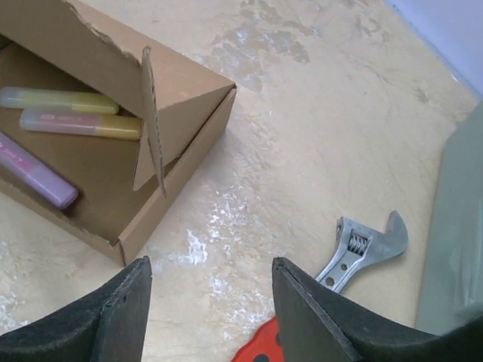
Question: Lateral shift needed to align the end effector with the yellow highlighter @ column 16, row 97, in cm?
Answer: left by 19.3 cm

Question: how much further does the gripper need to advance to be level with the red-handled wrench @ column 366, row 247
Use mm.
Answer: about 130 mm

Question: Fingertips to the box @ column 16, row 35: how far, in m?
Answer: about 0.175 m

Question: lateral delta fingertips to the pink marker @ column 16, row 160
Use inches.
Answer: left by 7.1 in

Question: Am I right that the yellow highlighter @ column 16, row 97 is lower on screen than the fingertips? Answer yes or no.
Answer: no

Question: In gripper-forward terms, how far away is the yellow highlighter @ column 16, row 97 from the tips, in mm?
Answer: about 243 mm

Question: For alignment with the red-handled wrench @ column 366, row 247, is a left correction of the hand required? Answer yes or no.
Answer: no

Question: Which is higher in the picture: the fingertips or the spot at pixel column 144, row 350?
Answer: the fingertips

